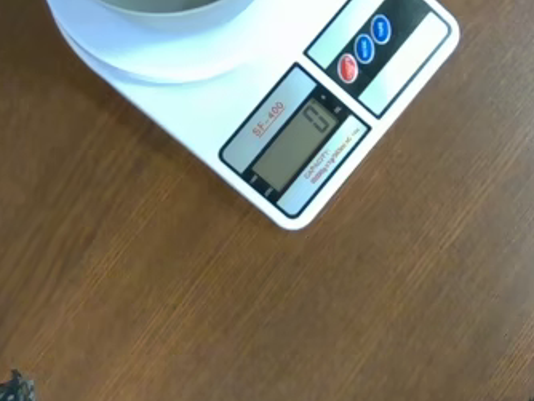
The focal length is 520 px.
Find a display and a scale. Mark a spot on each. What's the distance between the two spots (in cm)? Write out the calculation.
Display: pixel (310, 127), depth ≈ 28.5 cm
Scale: pixel (278, 88), depth ≈ 28.2 cm
Gap across the image ≈ 2.7 cm
Depth gap = 28.5 − 28.2 = 0.3 cm
Distance = √(gap across the image² + depth gap²) = √(2.7² + 0.3²) = 2.7 cm
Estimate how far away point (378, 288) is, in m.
0.30
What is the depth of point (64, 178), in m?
0.30
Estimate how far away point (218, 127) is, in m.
0.28
